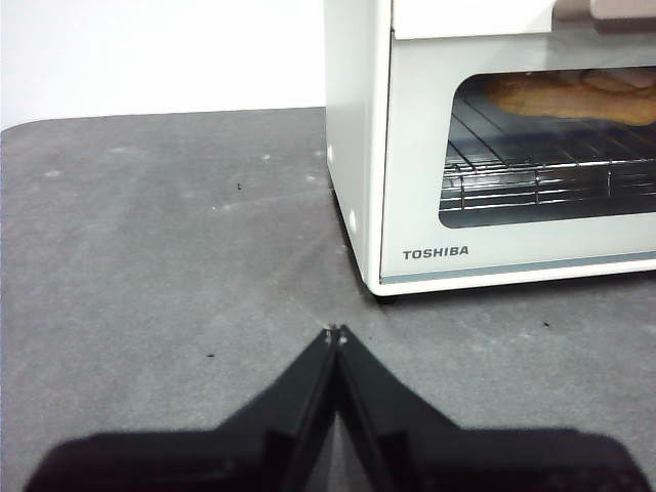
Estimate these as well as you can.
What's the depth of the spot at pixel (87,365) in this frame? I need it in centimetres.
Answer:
The depth is 27.5 centimetres.
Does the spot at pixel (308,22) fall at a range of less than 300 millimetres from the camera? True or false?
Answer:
false
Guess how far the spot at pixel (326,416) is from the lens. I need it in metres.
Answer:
About 0.103 metres.
